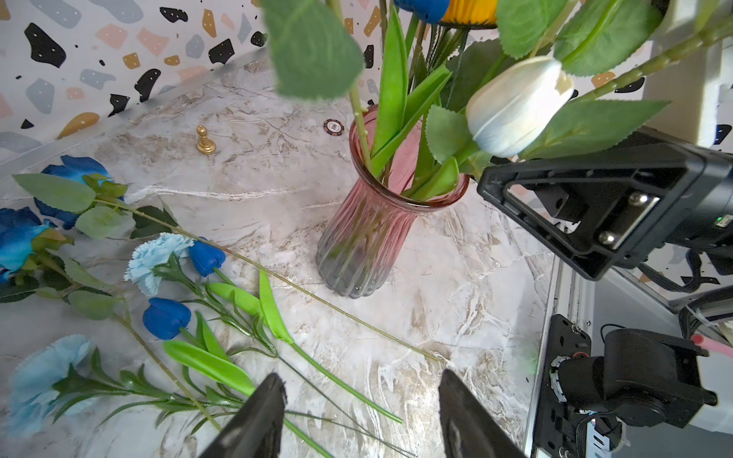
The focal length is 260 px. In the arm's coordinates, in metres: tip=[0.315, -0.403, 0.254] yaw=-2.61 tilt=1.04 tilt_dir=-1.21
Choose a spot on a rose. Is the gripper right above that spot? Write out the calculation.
Rose: at (75, 170)
Going straight down, the gripper lands at: (305, 397)
Offset right in the image ≈ -0.275 m
Offset up in the image ≈ 0.200 m
Image right, in the arm's axes = (cos(yaw), sin(yaw)) = (cos(-2.61), sin(-2.61)) = (-0.862, -0.507)
Image up, in the arm's axes = (-sin(yaw), cos(yaw)) = (0.507, -0.862)
Move = offset right × image right + offset up × image up = -0.275 × (-0.862, -0.507) + 0.200 × (0.507, -0.862) = (0.338, -0.033) m
New position = tip + move = (0.315, -0.403) + (0.338, -0.033) = (0.653, -0.436) m
Distance to move = √(0.338² + (-0.033)²) = 0.340 m
Lined up (within 0.02 m)? 0.340 ≥ 0.02, so no
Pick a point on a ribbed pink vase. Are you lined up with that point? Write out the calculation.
Ribbed pink vase: at (368, 237)
Going straight down, the gripper lands at: (305, 397)
Offset right in the image ≈ 0.037 m
Offset up in the image ≈ 0.127 m
Image right, in the arm's axes = (cos(yaw), sin(yaw)) = (cos(-2.61), sin(-2.61)) = (-0.862, -0.507)
Image up, in the arm's axes = (-sin(yaw), cos(yaw)) = (0.507, -0.862)
Move = offset right × image right + offset up × image up = 0.037 × (-0.862, -0.507) + 0.127 × (0.507, -0.862) = (0.032, -0.128) m
New position = tip + move = (0.315, -0.403) + (0.032, -0.128) = (0.347, -0.531) m
Distance to move = √(0.032² + (-0.128)²) = 0.132 m
Lined up (within 0.02 m)? 0.132 ≥ 0.02, so no
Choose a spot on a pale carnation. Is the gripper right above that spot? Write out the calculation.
Pale carnation: at (156, 256)
Going straight down, the gripper lands at: (305, 397)
Offset right in the image ≈ -0.170 m
Offset up in the image ≈ 0.117 m
Image right, in the arm's axes = (cos(yaw), sin(yaw)) = (cos(-2.61), sin(-2.61)) = (-0.862, -0.507)
Image up, in the arm's axes = (-sin(yaw), cos(yaw)) = (0.507, -0.862)
Move = offset right × image right + offset up × image up = -0.170 × (-0.862, -0.507) + 0.117 × (0.507, -0.862) = (0.206, -0.015) m
New position = tip + move = (0.315, -0.403) + (0.206, -0.015) = (0.521, -0.418) m
Distance to move = √(0.206² + (-0.015)²) = 0.207 m
Lined up (within 0.02 m)? 0.207 ≥ 0.02, so no
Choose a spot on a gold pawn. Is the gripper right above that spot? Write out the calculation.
Gold pawn: at (206, 140)
Going straight down, the gripper lands at: (305, 397)
Offset right in the image ≈ -0.186 m
Offset up in the image ≈ 0.317 m
Image right, in the arm's axes = (cos(yaw), sin(yaw)) = (cos(-2.61), sin(-2.61)) = (-0.862, -0.507)
Image up, in the arm's axes = (-sin(yaw), cos(yaw)) = (0.507, -0.862)
Move = offset right × image right + offset up × image up = -0.186 × (-0.862, -0.507) + 0.317 × (0.507, -0.862) = (0.321, -0.179) m
New position = tip + move = (0.315, -0.403) + (0.321, -0.179) = (0.636, -0.582) m
Distance to move = √(0.321² + (-0.179)²) = 0.368 m
Lined up (within 0.02 m)? 0.368 ≥ 0.02, so no
